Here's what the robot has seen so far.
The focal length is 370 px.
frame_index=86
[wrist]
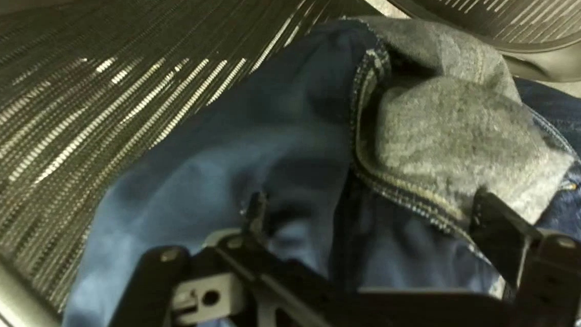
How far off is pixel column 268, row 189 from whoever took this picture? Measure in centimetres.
The camera is 15.7 centimetres from pixel column 268, row 189.

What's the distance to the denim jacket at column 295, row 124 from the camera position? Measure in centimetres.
About 16.9 centimetres from the camera.

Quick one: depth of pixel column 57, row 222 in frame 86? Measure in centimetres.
That's 17.8 centimetres.

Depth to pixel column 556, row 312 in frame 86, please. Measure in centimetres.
Estimated at 7.8 centimetres.

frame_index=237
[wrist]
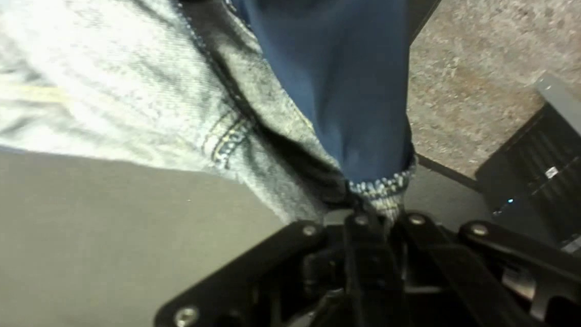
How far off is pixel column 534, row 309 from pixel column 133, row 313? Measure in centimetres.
Around 262.7 centimetres.

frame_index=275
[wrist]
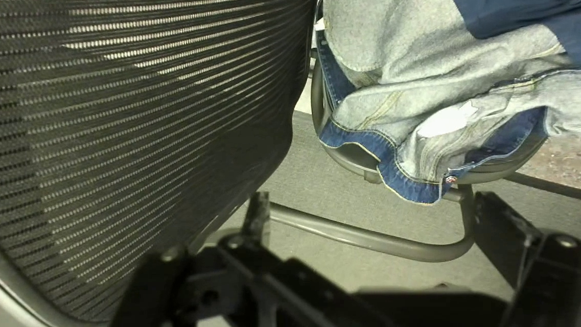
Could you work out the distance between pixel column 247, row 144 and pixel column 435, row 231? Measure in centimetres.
Roughly 117.8 centimetres in a straight line.

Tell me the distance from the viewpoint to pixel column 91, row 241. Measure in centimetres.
29.3 centimetres from the camera.

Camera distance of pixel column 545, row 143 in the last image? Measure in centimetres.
114.0 centimetres, roughly.

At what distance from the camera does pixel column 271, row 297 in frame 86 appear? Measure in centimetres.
Close to 9.2 centimetres.

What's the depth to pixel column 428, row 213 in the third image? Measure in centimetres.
It's roughly 138.9 centimetres from the lens.

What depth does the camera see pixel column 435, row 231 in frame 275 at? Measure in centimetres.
Maybe 142.5 centimetres.

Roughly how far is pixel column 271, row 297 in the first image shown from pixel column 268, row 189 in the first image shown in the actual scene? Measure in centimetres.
Around 6.9 centimetres, point to point.

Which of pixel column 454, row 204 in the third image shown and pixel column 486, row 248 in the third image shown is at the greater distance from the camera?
Pixel column 454, row 204 in the third image shown is the more distant one.

